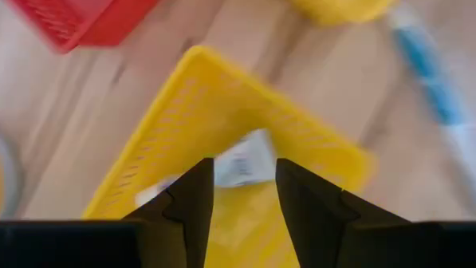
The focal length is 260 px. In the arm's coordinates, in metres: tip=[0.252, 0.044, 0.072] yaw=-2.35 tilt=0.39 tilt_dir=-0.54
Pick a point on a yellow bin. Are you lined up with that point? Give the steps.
Yellow bin: at (204, 100)
Going straight down, the gripper lands at: (247, 160)
Gap right in the image ~ -0.030 m
Gap up in the image ~ 0.039 m
Image right, in the arm's axes = (cos(yaw), sin(yaw)) = (cos(-2.35), sin(-2.35)) = (-0.703, -0.711)
Image up, in the arm's axes = (-sin(yaw), cos(yaw)) = (0.711, -0.703)
Move = gap right * image right + gap up * image up = -0.030 * (-0.703, -0.711) + 0.039 * (0.711, -0.703) = (0.049, -0.006) m
New position = tip + move = (0.252, 0.044) + (0.049, -0.006) = (0.301, 0.038) m
Distance to move = sqrt(0.049**2 + (-0.006)**2) = 0.049 m
Lined up (within 0.02 m)? 0.049 >= 0.02, so no
